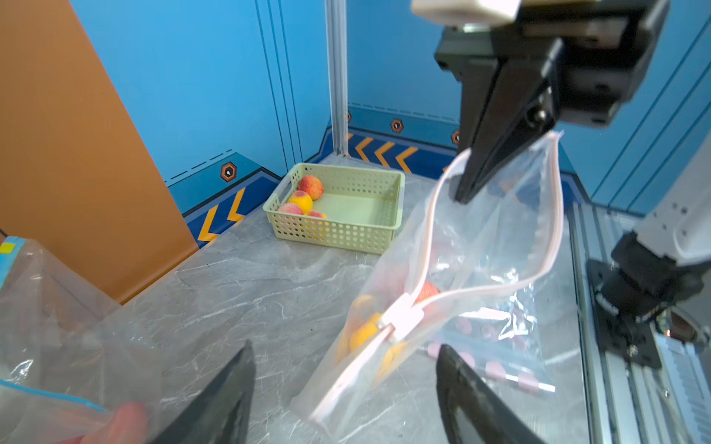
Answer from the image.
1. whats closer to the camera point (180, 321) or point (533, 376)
point (533, 376)
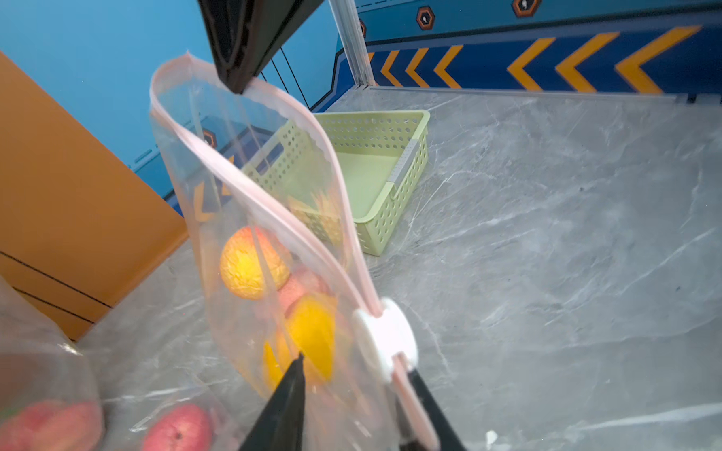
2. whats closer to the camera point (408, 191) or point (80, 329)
point (408, 191)
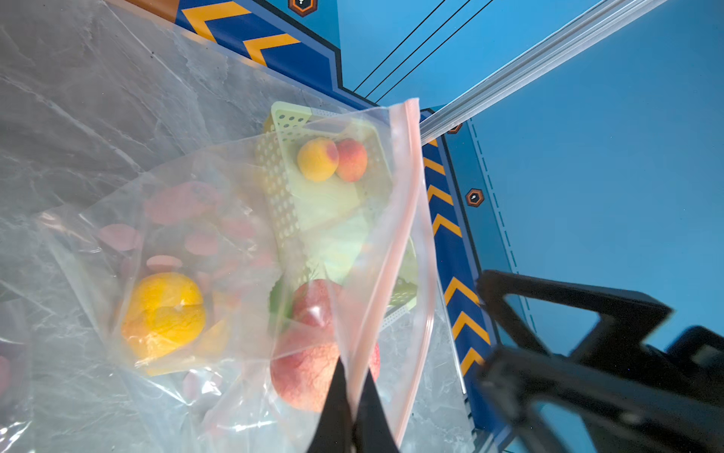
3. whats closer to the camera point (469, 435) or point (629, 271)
point (629, 271)
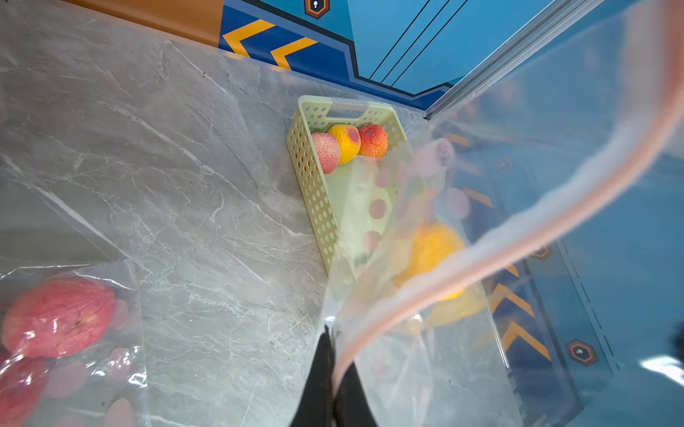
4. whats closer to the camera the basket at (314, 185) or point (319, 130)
basket at (314, 185)
